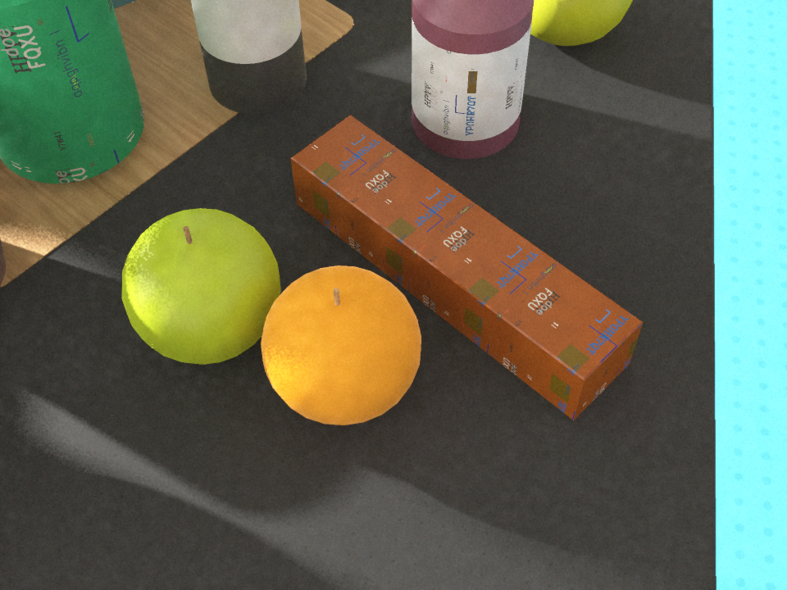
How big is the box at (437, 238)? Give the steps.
Actual size ≈ 20.0 cm
Edge pixels: (314, 141), (615, 377)
Size in the image = sqrt((615 - 314)^2 + (377 - 141)^2) = 382 px
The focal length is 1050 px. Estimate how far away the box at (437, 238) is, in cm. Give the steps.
Depth = focal length * actual size / size in the image = 1050 * 20.0 / 382 = 55.0 cm
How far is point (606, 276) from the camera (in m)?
0.56
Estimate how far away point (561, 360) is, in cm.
48.4
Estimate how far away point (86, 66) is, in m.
0.54
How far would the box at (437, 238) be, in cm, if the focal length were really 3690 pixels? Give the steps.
Depth = focal length * actual size / size in the image = 3690 * 20.0 / 382 = 193.2 cm
